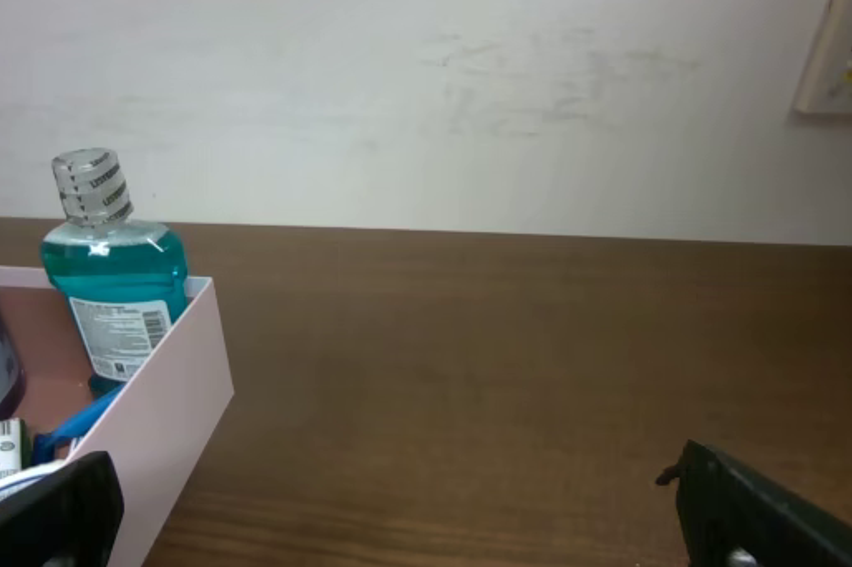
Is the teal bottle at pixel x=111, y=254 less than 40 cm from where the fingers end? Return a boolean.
True

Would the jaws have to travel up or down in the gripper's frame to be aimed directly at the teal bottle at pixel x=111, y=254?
Down

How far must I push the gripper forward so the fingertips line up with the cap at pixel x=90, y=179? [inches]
7.5 in

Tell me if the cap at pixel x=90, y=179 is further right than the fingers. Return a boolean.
False

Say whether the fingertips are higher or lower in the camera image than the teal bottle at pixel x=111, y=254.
Lower

